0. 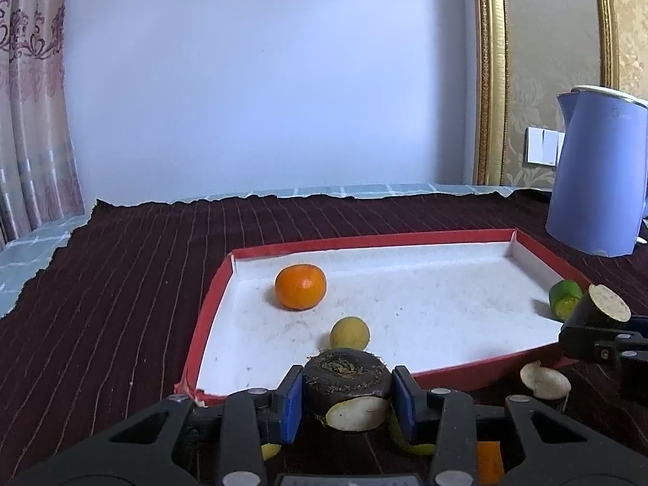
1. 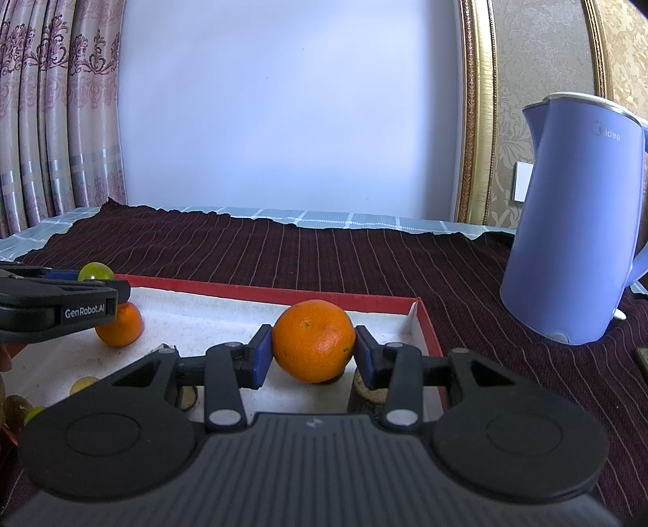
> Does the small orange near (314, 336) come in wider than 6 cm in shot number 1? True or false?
False.
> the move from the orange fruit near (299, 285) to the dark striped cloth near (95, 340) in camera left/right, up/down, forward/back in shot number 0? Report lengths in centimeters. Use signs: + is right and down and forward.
(-18.8, 4.9, -3.1)
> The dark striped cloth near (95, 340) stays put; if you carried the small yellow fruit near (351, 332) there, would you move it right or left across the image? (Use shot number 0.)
left
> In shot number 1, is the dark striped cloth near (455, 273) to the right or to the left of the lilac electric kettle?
left
